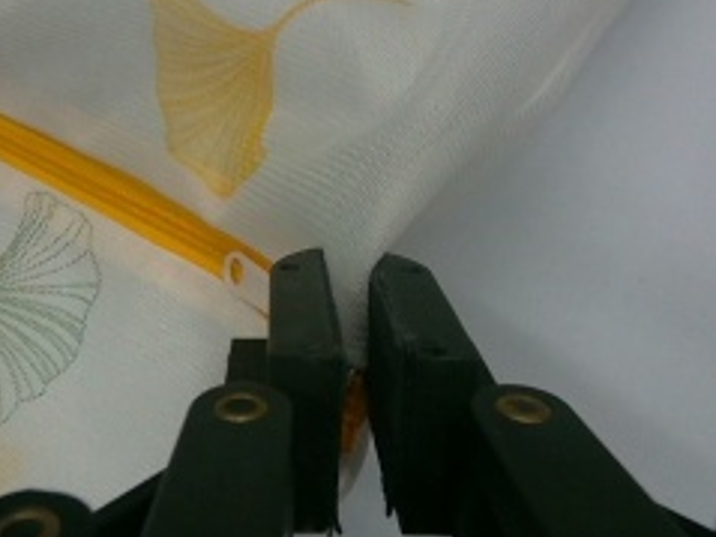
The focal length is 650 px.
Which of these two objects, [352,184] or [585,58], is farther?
[585,58]

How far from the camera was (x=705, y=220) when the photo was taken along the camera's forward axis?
0.17 metres

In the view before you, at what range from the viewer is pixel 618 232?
6.42 inches

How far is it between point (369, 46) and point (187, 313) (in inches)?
2.49

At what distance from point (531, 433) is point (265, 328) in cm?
6.5

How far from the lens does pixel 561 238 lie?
16.2 cm

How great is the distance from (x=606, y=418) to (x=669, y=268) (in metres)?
0.04

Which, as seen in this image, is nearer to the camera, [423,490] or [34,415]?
[423,490]

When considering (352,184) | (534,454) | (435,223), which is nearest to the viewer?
(534,454)

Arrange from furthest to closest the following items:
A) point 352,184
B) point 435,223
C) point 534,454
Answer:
point 435,223
point 352,184
point 534,454

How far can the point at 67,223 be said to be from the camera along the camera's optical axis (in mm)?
139

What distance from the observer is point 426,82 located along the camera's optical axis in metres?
0.12

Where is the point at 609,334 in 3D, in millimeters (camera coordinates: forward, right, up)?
(156, 57, -15)

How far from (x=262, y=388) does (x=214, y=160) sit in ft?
0.24

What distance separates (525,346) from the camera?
0.15 metres

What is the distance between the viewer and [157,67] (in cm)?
14.4

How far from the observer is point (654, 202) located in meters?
0.17

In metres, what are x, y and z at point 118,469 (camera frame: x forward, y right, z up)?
(0.119, -0.045, -0.038)

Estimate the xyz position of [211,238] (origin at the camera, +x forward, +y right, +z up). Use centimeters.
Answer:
(13.1, -3.0, 0.6)

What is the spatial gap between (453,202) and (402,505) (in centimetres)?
9.6

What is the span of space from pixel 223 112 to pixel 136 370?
0.185 feet

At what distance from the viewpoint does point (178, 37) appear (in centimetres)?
14.2

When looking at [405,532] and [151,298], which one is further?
[151,298]
